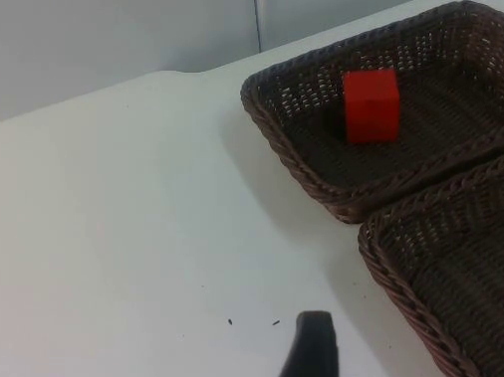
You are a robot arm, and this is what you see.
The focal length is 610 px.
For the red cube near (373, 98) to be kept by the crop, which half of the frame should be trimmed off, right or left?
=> left
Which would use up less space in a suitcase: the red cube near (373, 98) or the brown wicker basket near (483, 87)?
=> the red cube
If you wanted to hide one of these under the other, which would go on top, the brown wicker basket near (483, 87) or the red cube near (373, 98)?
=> the brown wicker basket
